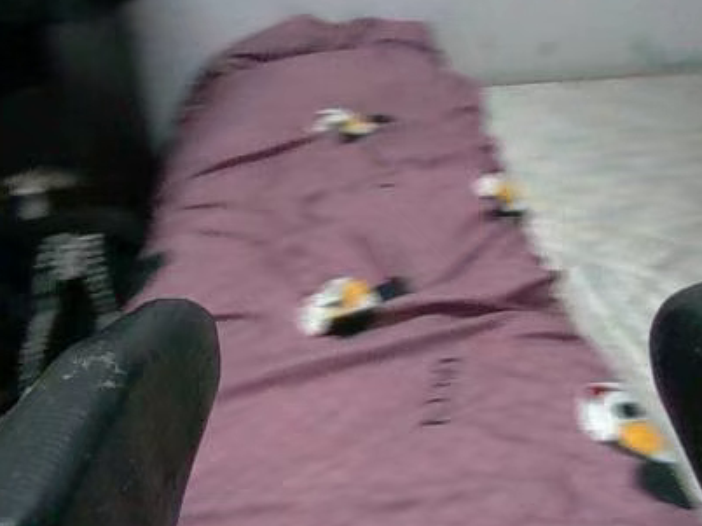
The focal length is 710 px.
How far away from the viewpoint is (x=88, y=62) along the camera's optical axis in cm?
106.5

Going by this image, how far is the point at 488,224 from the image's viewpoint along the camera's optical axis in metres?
0.86

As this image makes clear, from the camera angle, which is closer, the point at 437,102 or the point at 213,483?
the point at 213,483

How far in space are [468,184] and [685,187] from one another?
1.016 ft

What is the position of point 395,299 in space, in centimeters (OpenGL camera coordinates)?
(4.4, -3.7, -70.0)

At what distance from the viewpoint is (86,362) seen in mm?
76

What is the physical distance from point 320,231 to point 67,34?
0.45 metres

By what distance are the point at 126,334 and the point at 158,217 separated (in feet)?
3.06

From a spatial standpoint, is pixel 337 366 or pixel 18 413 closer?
pixel 18 413

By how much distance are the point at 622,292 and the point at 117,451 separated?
75.8 cm

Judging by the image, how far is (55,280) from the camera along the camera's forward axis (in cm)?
108.4

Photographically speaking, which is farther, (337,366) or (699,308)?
(337,366)

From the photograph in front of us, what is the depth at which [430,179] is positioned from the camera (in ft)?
3.12

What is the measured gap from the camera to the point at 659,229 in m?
0.86

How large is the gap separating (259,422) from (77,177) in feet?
2.13

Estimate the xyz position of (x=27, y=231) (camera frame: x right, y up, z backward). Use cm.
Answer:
(-49.3, 4.7, -112.2)

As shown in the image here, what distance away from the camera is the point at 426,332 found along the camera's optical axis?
2.212 feet

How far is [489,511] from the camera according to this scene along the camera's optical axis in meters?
0.49

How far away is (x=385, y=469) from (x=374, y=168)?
544 mm

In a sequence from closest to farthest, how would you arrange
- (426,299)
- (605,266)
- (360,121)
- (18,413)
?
(18,413)
(426,299)
(605,266)
(360,121)

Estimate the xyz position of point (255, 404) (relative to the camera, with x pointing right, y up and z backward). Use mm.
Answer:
(-82, -123, -619)

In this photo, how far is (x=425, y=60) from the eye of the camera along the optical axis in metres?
1.26

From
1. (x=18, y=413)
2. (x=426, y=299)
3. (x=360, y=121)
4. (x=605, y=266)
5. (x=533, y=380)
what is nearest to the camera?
(x=18, y=413)
